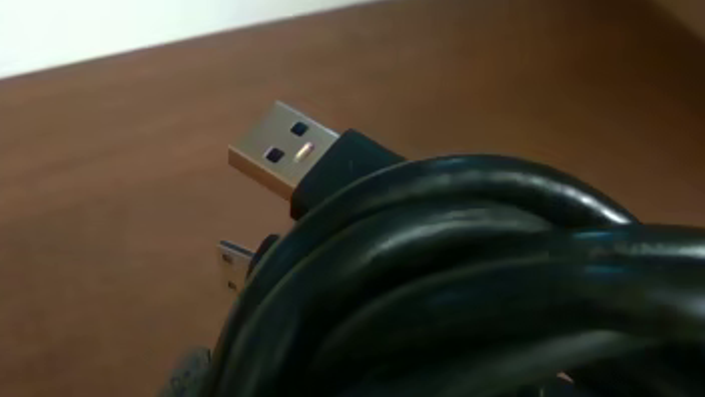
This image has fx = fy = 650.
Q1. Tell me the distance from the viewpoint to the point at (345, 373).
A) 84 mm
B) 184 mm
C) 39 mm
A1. A

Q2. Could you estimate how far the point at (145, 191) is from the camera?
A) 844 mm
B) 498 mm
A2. B

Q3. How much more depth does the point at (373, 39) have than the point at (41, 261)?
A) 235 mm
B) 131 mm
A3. A

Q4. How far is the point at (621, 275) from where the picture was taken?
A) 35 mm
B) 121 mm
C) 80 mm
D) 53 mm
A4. C

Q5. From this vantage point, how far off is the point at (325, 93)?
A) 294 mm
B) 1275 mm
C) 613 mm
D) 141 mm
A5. C

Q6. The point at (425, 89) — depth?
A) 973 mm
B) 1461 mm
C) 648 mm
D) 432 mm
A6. C

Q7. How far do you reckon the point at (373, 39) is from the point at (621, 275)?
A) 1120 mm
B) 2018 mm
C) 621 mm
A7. C

